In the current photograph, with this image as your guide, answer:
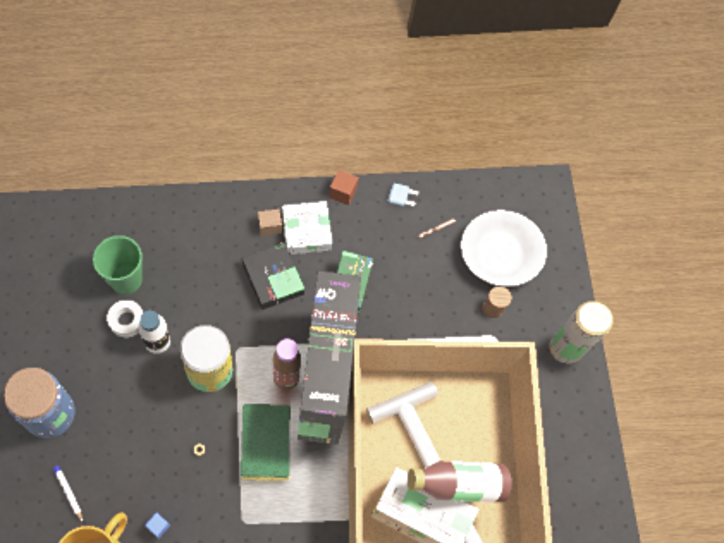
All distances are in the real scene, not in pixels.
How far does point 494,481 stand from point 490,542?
0.132 m

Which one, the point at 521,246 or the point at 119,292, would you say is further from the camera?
the point at 521,246

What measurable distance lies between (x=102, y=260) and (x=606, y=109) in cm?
154.8

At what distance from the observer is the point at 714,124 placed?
241.7 cm

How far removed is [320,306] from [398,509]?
0.307 m

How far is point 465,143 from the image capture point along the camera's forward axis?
233.2 centimetres

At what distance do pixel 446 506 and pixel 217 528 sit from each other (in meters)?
0.338

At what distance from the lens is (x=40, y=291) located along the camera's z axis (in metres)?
1.370

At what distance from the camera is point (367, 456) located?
51.33 inches

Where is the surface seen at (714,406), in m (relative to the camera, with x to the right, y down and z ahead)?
(0.803, 0.316, 2.086)

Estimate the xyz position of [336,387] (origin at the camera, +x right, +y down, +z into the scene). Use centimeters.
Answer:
(-3.5, 15.9, 117.3)

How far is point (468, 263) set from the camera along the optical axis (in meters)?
1.418

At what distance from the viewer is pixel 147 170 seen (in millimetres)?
2218

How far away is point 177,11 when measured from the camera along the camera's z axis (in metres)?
2.442

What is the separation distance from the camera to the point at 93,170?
2204 millimetres
